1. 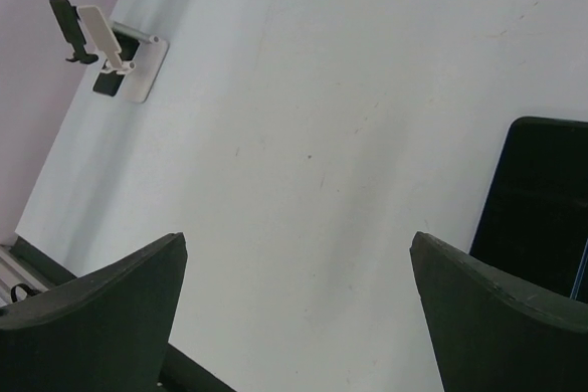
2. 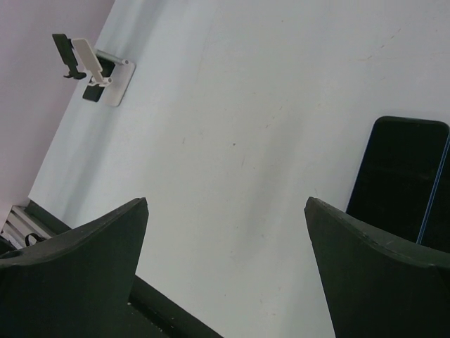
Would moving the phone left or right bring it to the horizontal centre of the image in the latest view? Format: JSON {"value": "left"}
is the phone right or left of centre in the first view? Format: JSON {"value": "right"}
